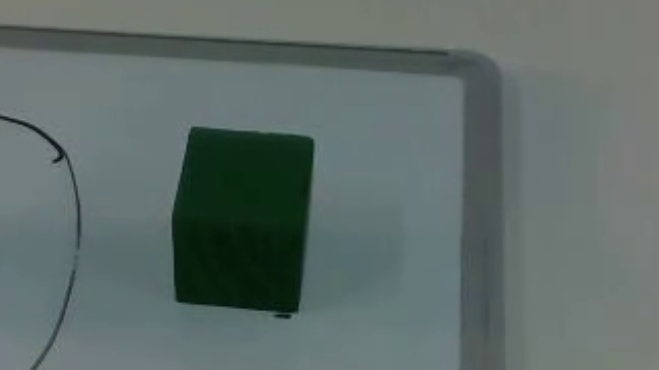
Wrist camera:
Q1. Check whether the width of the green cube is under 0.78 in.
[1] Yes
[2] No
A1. 2

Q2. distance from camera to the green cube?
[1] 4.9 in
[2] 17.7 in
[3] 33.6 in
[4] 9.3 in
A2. 2

